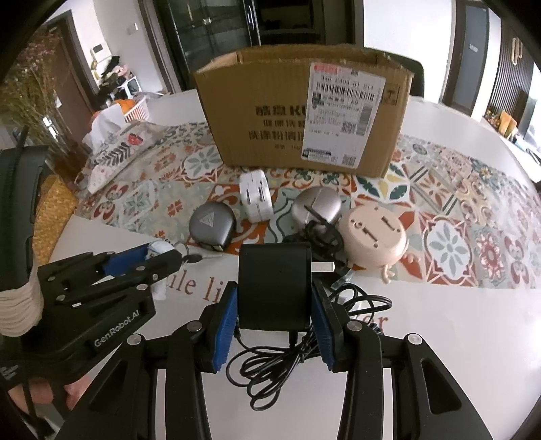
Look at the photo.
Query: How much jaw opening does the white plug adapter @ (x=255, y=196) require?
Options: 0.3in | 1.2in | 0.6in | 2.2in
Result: 1.2in
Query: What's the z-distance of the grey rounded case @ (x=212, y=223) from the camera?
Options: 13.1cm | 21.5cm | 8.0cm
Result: 21.5cm
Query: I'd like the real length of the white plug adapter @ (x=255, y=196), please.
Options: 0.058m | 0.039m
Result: 0.058m
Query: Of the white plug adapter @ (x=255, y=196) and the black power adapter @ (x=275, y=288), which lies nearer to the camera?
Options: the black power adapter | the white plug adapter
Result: the black power adapter
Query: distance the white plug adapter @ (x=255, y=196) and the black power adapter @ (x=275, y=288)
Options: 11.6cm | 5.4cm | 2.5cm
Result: 11.6cm
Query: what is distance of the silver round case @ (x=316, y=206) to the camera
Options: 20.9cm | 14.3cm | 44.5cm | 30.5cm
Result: 20.9cm
